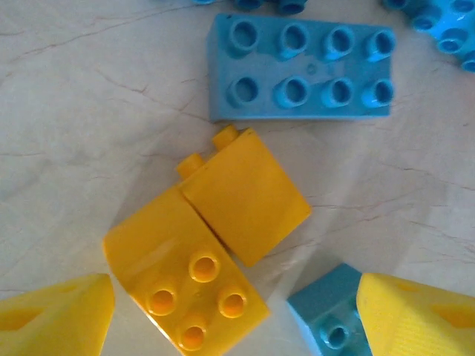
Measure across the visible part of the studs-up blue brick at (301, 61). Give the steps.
Actual size ≈ 3.0 cm
Edge pixels: (301, 21), (301, 119)
Apparent size = 119 − 21 = 98 px
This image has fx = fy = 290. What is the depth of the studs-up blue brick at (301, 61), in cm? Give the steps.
Distance = focal length × actual size ÷ apparent size = 290 × 3.0 ÷ 98 = 8.9 cm
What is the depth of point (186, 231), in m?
0.09
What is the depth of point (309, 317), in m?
0.11
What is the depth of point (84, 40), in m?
0.10
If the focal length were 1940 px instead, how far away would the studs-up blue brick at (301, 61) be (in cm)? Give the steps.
Distance = focal length × actual size ÷ apparent size = 1940 × 3.0 ÷ 98 = 59.4 cm
